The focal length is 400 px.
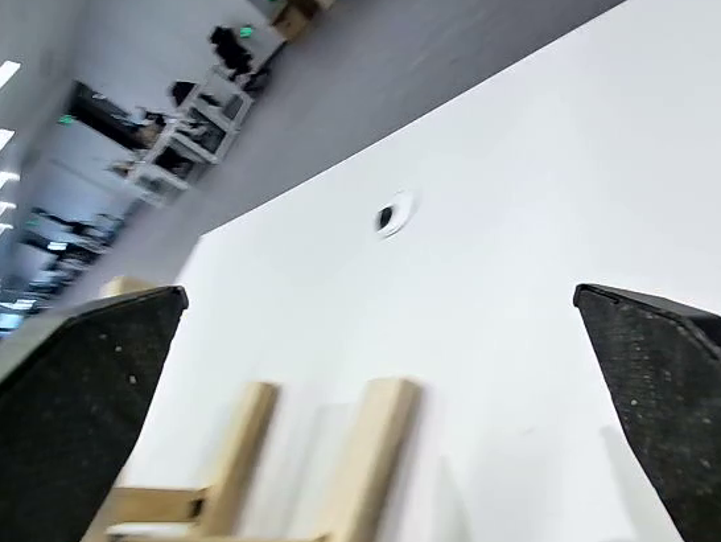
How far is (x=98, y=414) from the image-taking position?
6.9 cm

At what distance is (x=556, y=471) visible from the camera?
189 mm

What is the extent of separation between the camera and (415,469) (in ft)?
0.78

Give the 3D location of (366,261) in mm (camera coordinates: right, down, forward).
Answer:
(7, -10, 408)

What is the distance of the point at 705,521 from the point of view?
0.06 meters

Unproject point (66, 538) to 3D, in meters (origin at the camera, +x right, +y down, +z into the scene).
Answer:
(-0.046, 0.042, 0.063)

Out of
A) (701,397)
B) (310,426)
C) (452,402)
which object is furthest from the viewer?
(310,426)

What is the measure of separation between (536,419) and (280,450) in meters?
0.23

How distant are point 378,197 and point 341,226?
62 millimetres

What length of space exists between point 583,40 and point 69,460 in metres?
0.41

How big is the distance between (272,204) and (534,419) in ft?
1.94

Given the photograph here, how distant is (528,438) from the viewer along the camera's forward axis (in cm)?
20.4

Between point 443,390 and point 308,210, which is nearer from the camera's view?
point 443,390

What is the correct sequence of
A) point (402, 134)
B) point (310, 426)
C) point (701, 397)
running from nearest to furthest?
point (701, 397) < point (310, 426) < point (402, 134)

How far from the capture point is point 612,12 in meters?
0.32

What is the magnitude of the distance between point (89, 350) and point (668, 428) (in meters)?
0.10

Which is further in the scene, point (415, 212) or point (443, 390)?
point (415, 212)

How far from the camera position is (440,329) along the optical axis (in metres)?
0.28

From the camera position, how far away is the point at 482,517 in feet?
0.66

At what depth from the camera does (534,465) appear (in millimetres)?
197

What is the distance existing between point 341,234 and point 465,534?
1.099ft

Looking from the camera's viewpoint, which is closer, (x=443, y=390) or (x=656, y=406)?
(x=656, y=406)

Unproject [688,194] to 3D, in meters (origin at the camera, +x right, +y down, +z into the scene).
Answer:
(0.175, -0.041, 0.211)
